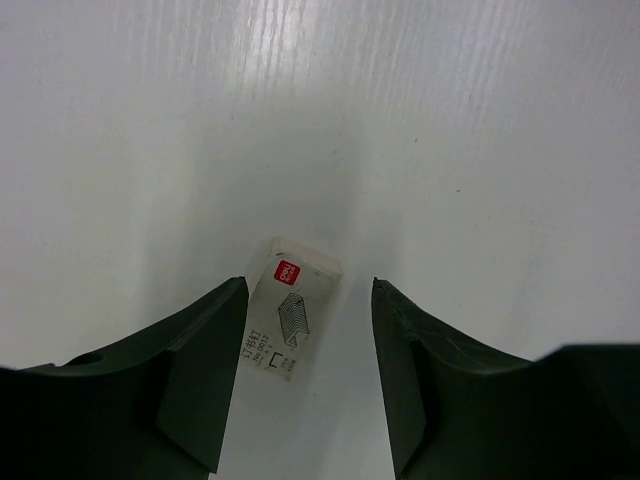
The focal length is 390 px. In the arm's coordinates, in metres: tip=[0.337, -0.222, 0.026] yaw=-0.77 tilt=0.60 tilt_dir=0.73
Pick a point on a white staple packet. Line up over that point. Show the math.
White staple packet: pixel (292, 279)
Spot straight below the gripper: (305, 283)
Error right in the picture ≈ -0.006 m
Error up in the picture ≈ 0.002 m
Picture right, in the arm's axes = (cos(yaw), sin(yaw)) = (cos(-0.77), sin(-0.77)) = (0.718, -0.696)
Picture up, in the arm's axes = (-sin(yaw), cos(yaw)) = (0.696, 0.718)
Move = error right × picture right + error up × picture up = -0.006 × (0.718, -0.696) + 0.002 × (0.696, 0.718) = (-0.003, 0.006) m
Goal = tip + move = (0.337, -0.222) + (-0.003, 0.006) = (0.334, -0.216) m
Distance to move = √((-0.003)² + 0.006²) = 0.007 m
Lined up to begin with (within 0.02 m)? 0.007 < 0.02, so yes
